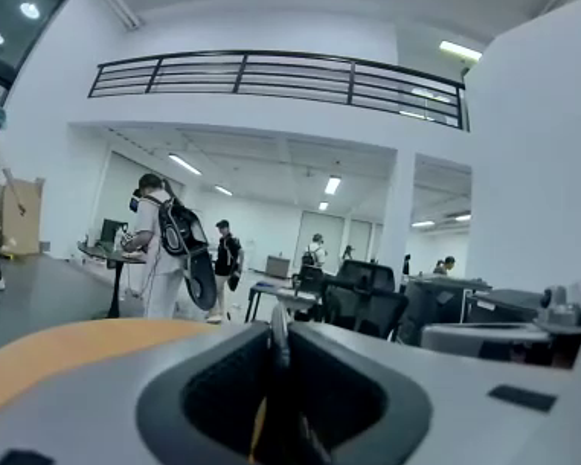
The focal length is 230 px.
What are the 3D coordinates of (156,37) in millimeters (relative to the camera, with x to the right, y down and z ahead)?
(-2383, -3443, 2872)

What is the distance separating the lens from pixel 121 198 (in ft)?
14.377

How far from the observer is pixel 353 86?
8.355 ft

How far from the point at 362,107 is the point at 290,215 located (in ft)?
10.611

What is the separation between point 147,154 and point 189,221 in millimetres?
4417

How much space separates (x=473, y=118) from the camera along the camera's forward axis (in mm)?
2210

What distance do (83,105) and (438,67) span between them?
643.8cm

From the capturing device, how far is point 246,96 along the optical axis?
2.466 meters

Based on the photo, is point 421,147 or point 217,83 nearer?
point 421,147

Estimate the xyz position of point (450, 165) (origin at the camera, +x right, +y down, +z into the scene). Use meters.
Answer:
(1.879, -0.748, 2.322)

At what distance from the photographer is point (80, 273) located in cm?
286.4

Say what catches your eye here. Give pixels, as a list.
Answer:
- calculator (287, 452)

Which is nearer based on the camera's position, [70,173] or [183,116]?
[183,116]

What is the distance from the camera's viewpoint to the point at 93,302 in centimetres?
222.1

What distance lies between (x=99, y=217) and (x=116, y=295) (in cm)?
321.1

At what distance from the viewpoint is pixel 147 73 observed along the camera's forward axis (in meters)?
2.780

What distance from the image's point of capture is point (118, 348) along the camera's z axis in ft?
1.738

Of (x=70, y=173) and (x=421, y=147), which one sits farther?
(x=70, y=173)
